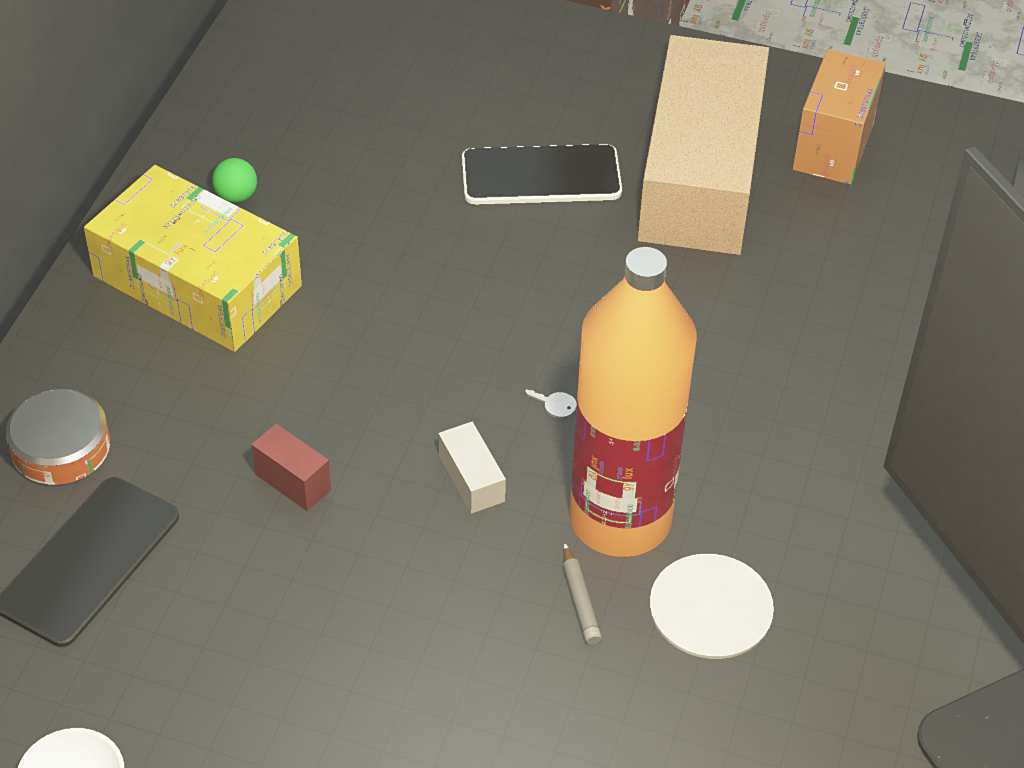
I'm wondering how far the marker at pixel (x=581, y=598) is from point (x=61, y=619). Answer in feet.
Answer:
1.4 ft.
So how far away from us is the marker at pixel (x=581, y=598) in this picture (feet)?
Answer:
5.4 ft.
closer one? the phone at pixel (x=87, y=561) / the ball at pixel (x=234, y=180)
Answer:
The phone.
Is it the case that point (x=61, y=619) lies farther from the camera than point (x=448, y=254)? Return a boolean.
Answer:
False
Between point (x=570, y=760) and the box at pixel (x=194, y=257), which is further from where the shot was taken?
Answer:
The box at pixel (x=194, y=257).
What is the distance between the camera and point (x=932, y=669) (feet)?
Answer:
5.3 ft.
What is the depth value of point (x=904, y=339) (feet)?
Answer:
6.1 ft.
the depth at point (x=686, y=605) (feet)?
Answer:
5.4 ft.
